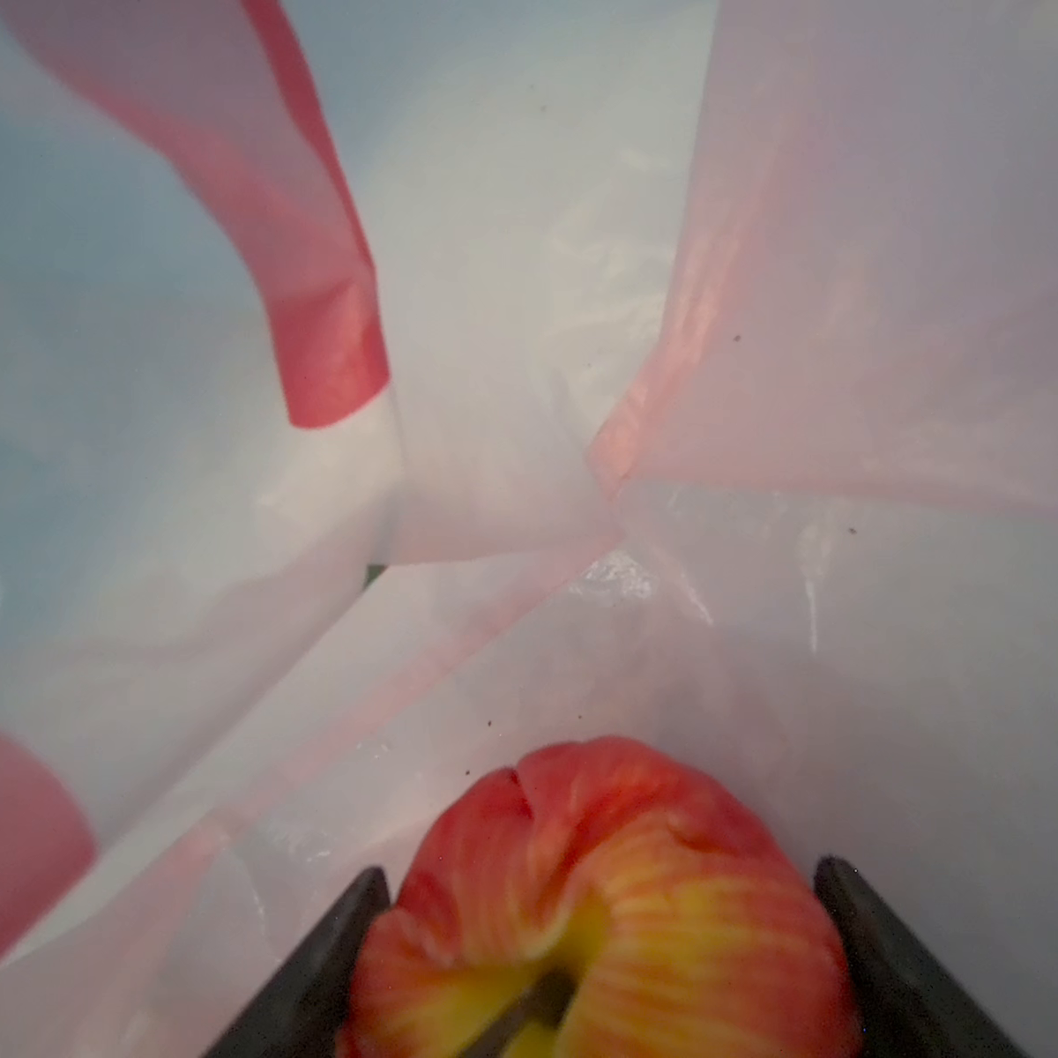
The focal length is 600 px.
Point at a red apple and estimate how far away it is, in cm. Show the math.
Position in the image: (596, 865)
Edges: (398, 897), (815, 897)
Size in pixels = 815 − 398 = 417 px
Real size ≈ 5.3 cm
Depth = focal length × real size / size in pixels = 600 × 5.3 / 417 = 7.6 cm
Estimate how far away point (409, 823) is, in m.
0.155
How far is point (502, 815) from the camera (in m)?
0.080
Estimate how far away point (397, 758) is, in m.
0.166
